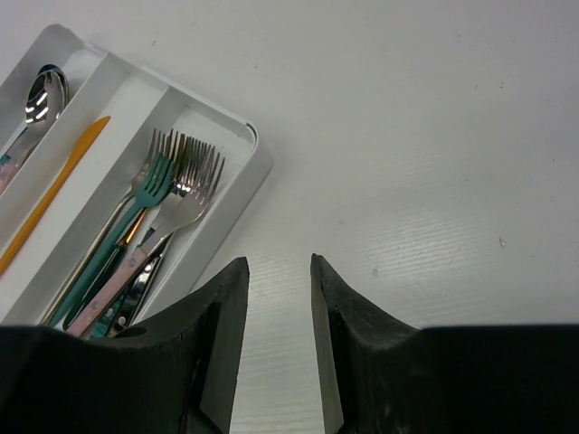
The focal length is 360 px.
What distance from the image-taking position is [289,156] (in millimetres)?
299

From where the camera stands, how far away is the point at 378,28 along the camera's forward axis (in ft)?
1.01

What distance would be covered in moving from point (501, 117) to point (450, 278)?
131 mm

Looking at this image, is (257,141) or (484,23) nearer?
(257,141)

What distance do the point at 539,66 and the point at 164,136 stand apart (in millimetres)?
308

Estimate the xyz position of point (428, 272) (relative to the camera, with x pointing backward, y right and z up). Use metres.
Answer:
(-0.258, 0.099, -0.038)

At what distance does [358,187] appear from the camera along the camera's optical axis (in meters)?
0.28

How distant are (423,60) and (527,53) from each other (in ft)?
0.26

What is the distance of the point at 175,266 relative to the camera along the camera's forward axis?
0.849 ft

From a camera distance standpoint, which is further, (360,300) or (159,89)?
(159,89)

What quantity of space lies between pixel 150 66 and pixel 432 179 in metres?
0.29

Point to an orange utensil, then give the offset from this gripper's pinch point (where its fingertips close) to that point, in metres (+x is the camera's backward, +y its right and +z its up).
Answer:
[53,191], offset (-0.183, -0.218, 0.046)

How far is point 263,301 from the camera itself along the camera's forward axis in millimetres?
277

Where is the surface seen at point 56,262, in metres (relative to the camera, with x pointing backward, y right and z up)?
(-0.295, -0.195, -0.036)

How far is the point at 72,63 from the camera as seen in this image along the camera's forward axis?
1.204 feet

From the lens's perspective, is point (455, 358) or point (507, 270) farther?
point (507, 270)

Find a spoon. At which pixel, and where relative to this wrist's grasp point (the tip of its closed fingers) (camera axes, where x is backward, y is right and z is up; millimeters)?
(42, 93), offset (-183, -229, 138)

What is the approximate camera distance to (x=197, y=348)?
0.07 m

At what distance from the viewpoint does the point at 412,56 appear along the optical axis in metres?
0.30
